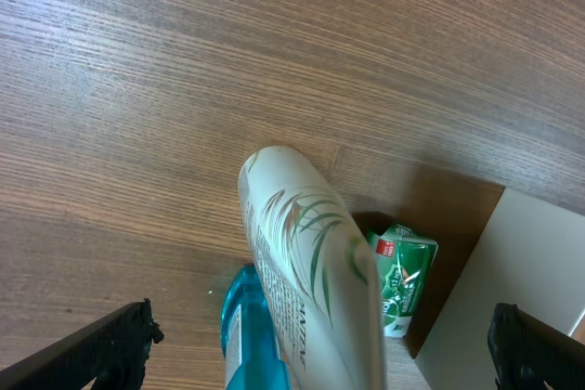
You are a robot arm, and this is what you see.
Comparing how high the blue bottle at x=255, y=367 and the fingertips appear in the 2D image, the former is lower.
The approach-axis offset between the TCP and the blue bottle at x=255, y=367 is 52 mm.
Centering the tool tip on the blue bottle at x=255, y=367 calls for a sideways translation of 34 mm left.
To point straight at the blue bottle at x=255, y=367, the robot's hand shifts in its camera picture down.
